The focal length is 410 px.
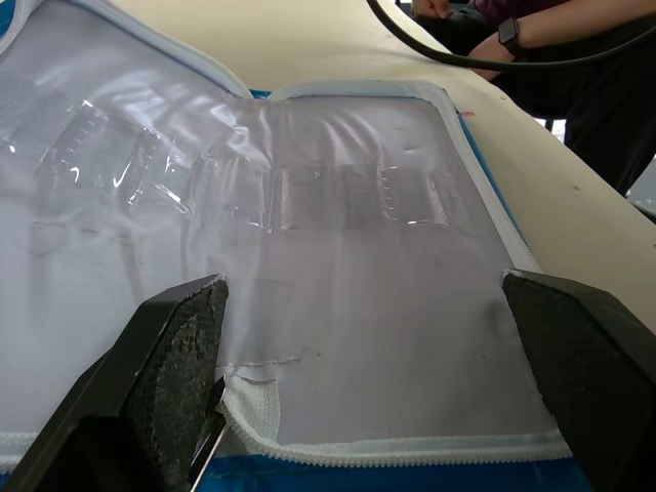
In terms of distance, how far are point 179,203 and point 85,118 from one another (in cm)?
4.8

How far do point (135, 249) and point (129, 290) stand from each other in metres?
0.014

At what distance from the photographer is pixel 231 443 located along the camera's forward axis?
0.078m

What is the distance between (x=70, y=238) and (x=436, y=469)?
105 mm

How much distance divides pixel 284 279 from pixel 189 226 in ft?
0.110

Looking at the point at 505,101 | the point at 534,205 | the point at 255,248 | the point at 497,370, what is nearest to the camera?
the point at 497,370

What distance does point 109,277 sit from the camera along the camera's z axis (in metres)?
0.101

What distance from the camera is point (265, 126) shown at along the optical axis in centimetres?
16.5

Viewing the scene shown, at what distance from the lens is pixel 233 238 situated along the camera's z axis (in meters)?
0.118

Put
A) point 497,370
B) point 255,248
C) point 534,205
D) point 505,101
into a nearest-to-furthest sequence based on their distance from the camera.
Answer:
point 497,370 → point 255,248 → point 534,205 → point 505,101

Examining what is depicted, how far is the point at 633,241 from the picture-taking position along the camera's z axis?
0.143m

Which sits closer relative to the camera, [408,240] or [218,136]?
[408,240]

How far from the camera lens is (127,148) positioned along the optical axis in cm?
13.3

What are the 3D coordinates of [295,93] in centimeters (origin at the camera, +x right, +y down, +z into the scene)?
(-1.5, -6.9, 18.3)

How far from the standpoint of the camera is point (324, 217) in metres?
0.128

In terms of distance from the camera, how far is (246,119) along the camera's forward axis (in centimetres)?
16.7

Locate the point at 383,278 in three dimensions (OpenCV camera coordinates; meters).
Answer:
(0.015, 0.009, 0.112)

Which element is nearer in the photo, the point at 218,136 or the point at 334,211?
the point at 334,211

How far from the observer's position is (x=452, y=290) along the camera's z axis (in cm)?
10.9

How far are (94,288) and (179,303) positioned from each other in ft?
0.137

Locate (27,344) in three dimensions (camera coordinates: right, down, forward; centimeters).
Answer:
(-6.5, 2.1, 8.6)

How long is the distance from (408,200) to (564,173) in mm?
83

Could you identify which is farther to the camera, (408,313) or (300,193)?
(300,193)
